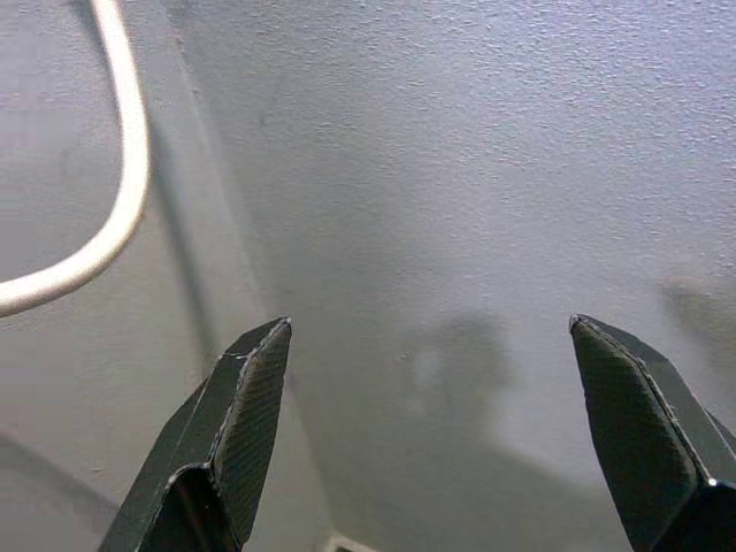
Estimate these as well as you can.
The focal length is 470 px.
<question>Could you figure out which of the point at <461, 25> and the point at <251, 400> is farther away?
[A] the point at <251, 400>
[B] the point at <461, 25></question>
<answer>[B] the point at <461, 25></answer>
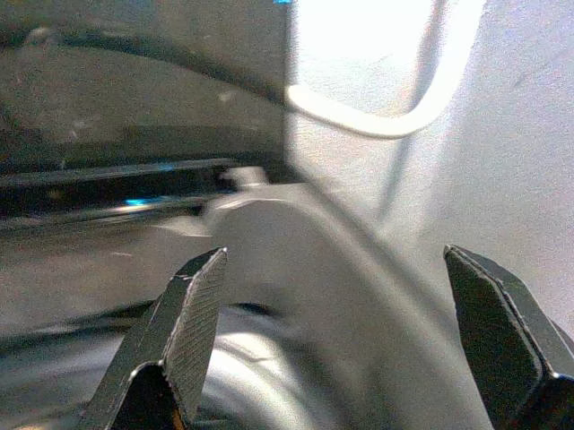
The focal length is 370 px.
<question>Could you figure out which of the point at <247, 240> and the point at <79, 369> is farther away?
[A] the point at <247, 240>
[B] the point at <79, 369></question>
<answer>[B] the point at <79, 369></answer>
